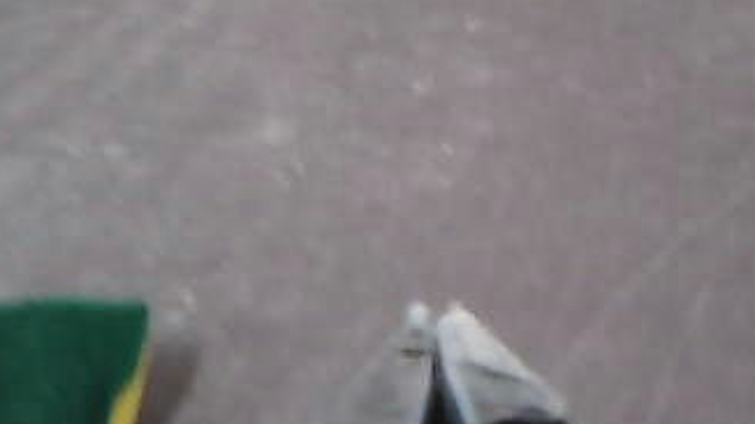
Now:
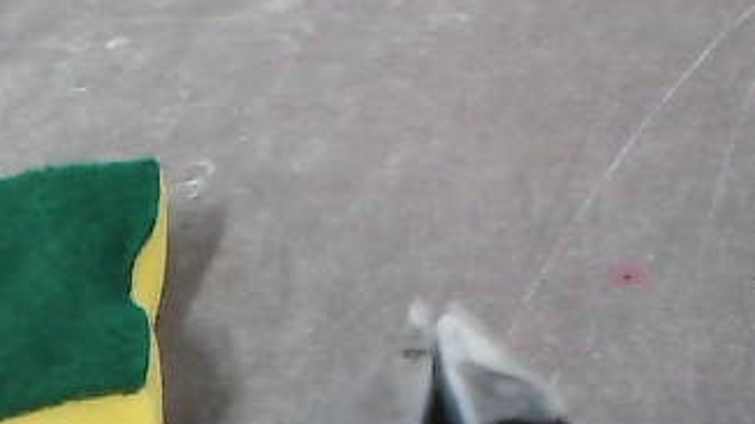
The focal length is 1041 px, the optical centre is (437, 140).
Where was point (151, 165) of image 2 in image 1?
[139, 308]
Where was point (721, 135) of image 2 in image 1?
[666, 349]
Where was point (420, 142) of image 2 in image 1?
[390, 308]
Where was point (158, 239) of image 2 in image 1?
[136, 386]
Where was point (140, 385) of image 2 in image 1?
out of view
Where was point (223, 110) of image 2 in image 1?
[209, 241]
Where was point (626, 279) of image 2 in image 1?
out of view
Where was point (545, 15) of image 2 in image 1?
[520, 192]
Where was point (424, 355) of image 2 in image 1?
on the gripper
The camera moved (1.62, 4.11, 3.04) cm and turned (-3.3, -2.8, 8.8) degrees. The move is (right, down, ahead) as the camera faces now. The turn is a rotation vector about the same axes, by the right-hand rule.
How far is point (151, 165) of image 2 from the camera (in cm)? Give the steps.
Same point in image 1: (139, 308)
Lens distortion: small
Corrected for the turn = (139, 308) rotated by (3.3, 2.8, -8.8) degrees = (219, 284)
Shift in y = 284 - 165 = 119 px
Pixels from centre = 284 - 140 = 144 px
Depth = (focal length · move down - pixels from centre · move ahead) / shift = (1041 · 4.11 - 144 · 3.04) / 119 = (4278.51 - 437.76) / 119 = 3840.75 / 119 = 32.3 cm
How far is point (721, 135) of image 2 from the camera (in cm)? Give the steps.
Same point in image 1: (666, 349)
Lens distortion: small
Corrected for the turn = (666, 349) rotated by (3.3, 2.8, -8.8) degrees = (742, 248)
Shift in y = 248 - 135 = 113 px
Pixels from centre = 248 - 140 = 108 px
Depth = (focal length · move down - pixels from centre · move ahead) / shift = (1041 · 4.11 - 108 · 3.04) / 113 = (4278.51 - 328.32) / 113 = 3950.19 / 113 = 35.0 cm
